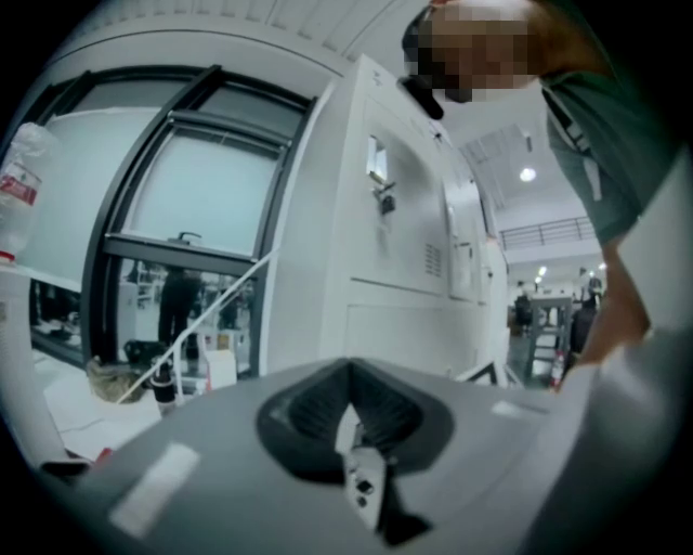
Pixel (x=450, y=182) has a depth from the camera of 0.455 m.
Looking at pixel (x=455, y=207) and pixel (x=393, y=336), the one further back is pixel (x=455, y=207).
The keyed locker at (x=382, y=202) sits 0.233 m from the camera.
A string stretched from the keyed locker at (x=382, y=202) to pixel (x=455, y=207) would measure 0.366 m.
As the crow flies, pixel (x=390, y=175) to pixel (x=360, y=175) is 0.078 m.
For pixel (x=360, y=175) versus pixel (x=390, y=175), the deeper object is pixel (x=390, y=175).
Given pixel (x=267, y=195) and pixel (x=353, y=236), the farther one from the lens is pixel (x=267, y=195).
